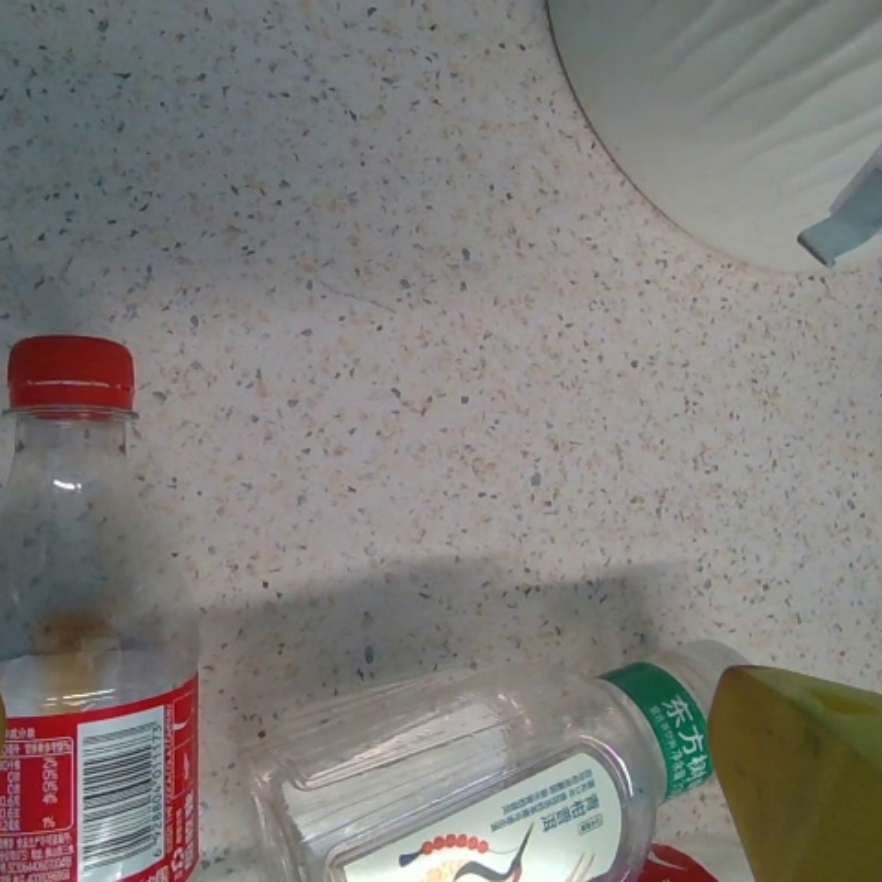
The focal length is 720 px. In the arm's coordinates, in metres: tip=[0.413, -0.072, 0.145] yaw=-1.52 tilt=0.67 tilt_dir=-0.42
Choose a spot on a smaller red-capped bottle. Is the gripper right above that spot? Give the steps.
Smaller red-capped bottle: pixel (72, 596)
Going straight down, the gripper lands at: (210, 601)
Error right in the picture ≈ -0.039 m
Error up in the picture ≈ 0.007 m
Picture right, in the arm's axes = (cos(yaw), sin(yaw)) = (cos(-1.52), sin(-1.52)) = (0.051, -0.999)
Picture up, in the arm's axes = (-sin(yaw), cos(yaw)) = (0.999, 0.051)
Move = error right × picture right + error up × picture up = -0.039 × (0.051, -0.999) + 0.007 × (0.999, 0.051) = (0.005, 0.039) m
New position = tip + move = (0.413, -0.072) + (0.005, 0.039) = (0.418, -0.033) m
Length of the move = √(0.005² + 0.039²) = 0.039 m
Lined up (within 0.02 m)? 0.039 ≥ 0.02, so no
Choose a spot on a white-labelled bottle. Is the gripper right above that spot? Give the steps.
White-labelled bottle: pixel (530, 772)
Going straight down, the gripper lands at: (210, 601)
Error right in the picture ≈ 0.073 m
Error up in the picture ≈ -0.040 m
Picture right, in the arm's axes = (cos(yaw), sin(yaw)) = (cos(-1.52), sin(-1.52)) = (0.051, -0.999)
Picture up, in the arm's axes = (-sin(yaw), cos(yaw)) = (0.999, 0.051)
Move = error right × picture right + error up × picture up = 0.073 × (0.051, -0.999) + (-0.040) × (0.999, 0.051) = (-0.036, -0.075) m
New position = tip + move = (0.413, -0.072) + (-0.036, -0.075) = (0.377, -0.147) m
Length of the move = √((-0.036)² + (-0.075)²) = 0.083 m
Lined up (within 0.02 m)? 0.083 ≥ 0.02, so no
